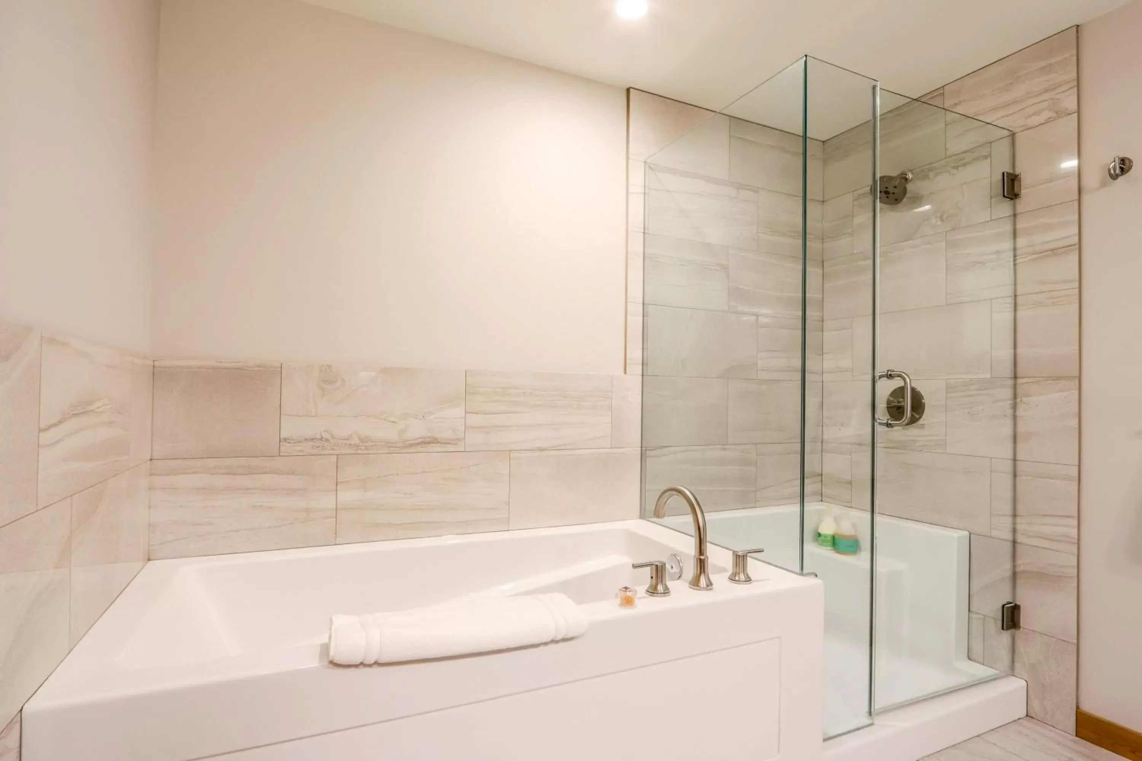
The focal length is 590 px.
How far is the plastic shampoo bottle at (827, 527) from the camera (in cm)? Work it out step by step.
Edges: (828, 509), (823, 547)
Actual size ≈ 11.7 cm
Apparent size = √((828 − 823)² + (547 − 509)²) = 38 px
Distance = focal length × actual size / apparent size = 590 × 11.7 / 38 = 181.7 cm
